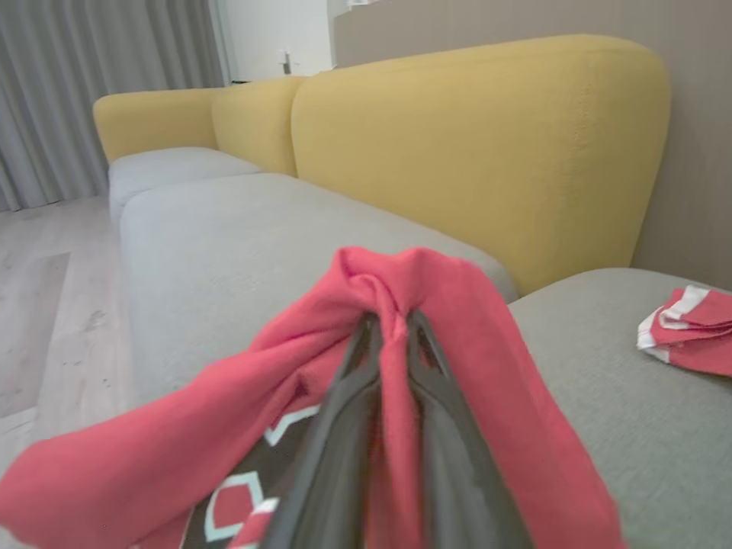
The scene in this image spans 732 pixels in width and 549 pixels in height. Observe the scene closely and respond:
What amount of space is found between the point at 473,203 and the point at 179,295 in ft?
1.720

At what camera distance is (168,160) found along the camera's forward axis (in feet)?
5.803

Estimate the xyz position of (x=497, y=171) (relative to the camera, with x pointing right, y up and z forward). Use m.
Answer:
(0.230, 0.181, 0.645)

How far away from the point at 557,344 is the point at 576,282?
0.666 feet

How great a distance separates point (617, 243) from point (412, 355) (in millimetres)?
724

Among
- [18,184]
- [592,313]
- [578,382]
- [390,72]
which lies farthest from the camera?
[18,184]

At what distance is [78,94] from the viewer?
268.3 cm

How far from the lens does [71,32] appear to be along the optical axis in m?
2.556

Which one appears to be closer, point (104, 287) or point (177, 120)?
point (104, 287)

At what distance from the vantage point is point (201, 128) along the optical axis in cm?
233.7

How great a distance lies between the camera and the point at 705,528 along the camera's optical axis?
0.172 meters

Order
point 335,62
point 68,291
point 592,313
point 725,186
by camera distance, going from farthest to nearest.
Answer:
point 335,62 > point 68,291 > point 725,186 > point 592,313

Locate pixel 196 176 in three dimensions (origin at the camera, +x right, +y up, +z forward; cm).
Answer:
(-60.1, 34.8, 137.5)

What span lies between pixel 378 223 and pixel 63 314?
1.146m

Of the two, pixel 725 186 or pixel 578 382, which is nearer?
pixel 578 382

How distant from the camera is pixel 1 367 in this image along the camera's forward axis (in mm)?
997

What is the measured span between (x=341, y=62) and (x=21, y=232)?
2026 mm

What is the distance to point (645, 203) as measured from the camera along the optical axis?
67.3 centimetres

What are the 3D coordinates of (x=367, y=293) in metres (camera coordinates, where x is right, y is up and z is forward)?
(0.000, -0.005, 0.104)

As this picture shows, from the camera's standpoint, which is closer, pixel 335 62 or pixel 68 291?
pixel 68 291

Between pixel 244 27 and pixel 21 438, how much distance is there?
8.120ft

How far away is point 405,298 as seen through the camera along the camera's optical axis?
103 millimetres

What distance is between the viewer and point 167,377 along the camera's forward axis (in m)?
0.412
